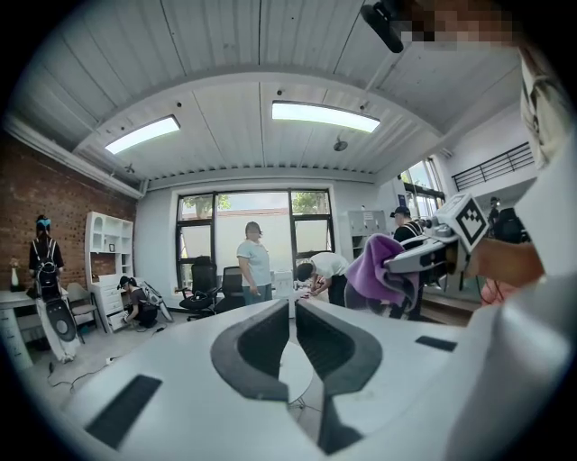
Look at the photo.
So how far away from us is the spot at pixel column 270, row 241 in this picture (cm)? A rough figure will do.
about 296 cm
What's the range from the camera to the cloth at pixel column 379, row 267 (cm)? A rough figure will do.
about 20 cm
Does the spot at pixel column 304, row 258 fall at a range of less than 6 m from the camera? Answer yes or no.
yes
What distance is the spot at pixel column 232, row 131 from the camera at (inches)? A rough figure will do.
about 64 in
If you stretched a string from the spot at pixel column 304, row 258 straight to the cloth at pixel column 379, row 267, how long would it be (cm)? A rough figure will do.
about 284 cm
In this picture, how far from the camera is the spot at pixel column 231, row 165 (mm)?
about 2463 mm
